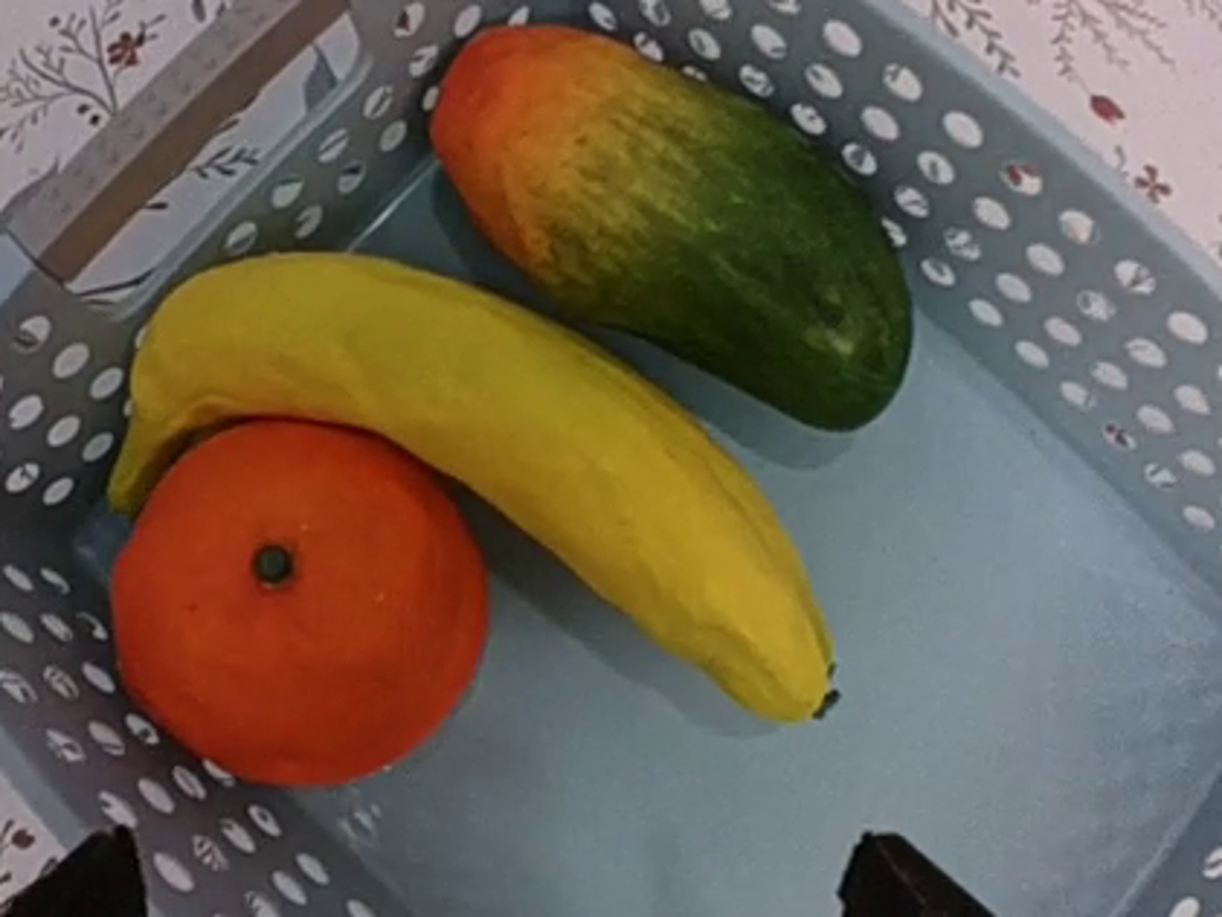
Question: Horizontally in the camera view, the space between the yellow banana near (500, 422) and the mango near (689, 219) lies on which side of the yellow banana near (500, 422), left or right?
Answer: right

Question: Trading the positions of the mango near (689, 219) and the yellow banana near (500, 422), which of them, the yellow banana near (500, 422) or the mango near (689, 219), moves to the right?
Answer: the yellow banana

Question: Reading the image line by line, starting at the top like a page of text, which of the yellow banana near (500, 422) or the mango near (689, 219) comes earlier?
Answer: the mango

